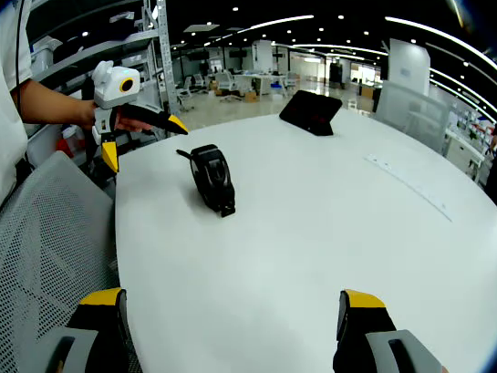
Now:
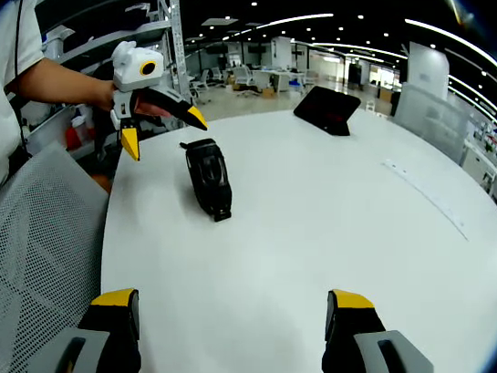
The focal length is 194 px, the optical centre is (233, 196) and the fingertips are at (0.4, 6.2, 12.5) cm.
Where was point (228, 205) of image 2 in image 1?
[232, 202]
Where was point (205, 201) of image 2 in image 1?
[211, 199]
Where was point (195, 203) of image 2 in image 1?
[200, 202]
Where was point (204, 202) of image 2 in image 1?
[210, 201]
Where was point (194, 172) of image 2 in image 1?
[200, 174]
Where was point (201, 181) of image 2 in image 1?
[207, 182]
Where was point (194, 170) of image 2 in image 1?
[201, 172]
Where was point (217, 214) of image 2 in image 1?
[223, 210]
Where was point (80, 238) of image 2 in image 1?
[93, 244]
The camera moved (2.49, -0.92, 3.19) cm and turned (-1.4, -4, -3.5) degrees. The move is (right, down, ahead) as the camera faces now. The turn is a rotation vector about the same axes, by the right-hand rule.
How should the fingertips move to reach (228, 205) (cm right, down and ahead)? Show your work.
Same point in image 1: (232, 202)
Lens distortion: small
Without the rotation = (232, 202) rotated by (1.4, 4, 3.5) degrees = (245, 198)
Disparity in x = 245 - 228 = 17 px
Pixels from centre = 245 - 233 = 12 px
Depth = (focal length · move right - pixels from centre · move ahead) / disparity = (194 · 2.49 - 12 · 3.19) / 17 = (483.06 - 38.28) / 17 = 444.78 / 17 = 26.2 cm
Right of the camera = (x - centre x) · depth / focal length = (228 - 233) · 26.2 / 194 = -0.7 cm
Down from the camera = (y - centre y) · depth / focal length = (205 - 196) · 26.2 / 194 = 1.2 cm
Offset = (right, down, depth) - fingertips = (-0.7, 1.2, 26.2) - (0.4, 6.2, 12.5) = (-1.1, -5.0, 13.7) cm
Is that point where the fingertips would close? no
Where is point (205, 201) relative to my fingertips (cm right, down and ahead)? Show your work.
Same point in image 1: (211, 199)
Lens distortion: small
Without the rotation = (211, 199) rotated by (1.4, 4, 3.5) degrees = (225, 193)
Disparity in x = 225 - 205 = 20 px
Pixels from centre = 225 - 233 = -8 px
Depth = (focal length · move right - pixels from centre · move ahead) / disparity = (194 · 2.49 - (-8) · 3.19) / 20 = (483.06 - (-25.52)) / 20 = 508.58 / 20 = 25.4 cm
Right of the camera = (x - centre x) · depth / focal length = (205 - 233) · 25.4 / 194 = -3.7 cm
Down from the camera = (y - centre y) · depth / focal length = (201 - 196) · 25.4 / 194 = 0.7 cm
Offset = (right, down, depth) - fingertips = (-3.7, 0.7, 25.4) - (0.4, 6.2, 12.5) = (-4.1, -5.5, 12.9) cm
Is that point where the fingertips would close? no
